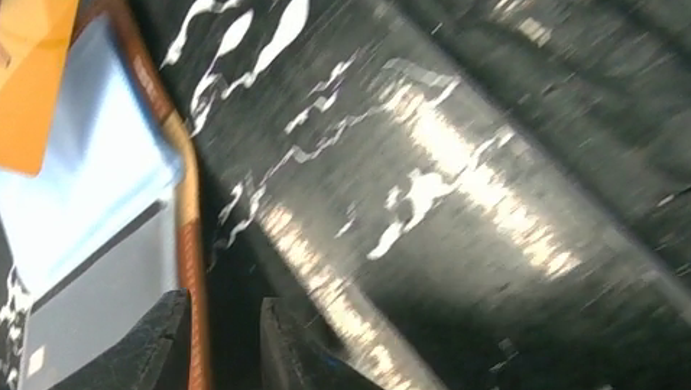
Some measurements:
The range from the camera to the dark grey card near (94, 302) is 8.0in.
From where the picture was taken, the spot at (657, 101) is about 5.6in away.
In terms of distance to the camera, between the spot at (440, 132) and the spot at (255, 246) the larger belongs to the spot at (255, 246).
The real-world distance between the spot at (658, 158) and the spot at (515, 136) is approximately 1.1in.
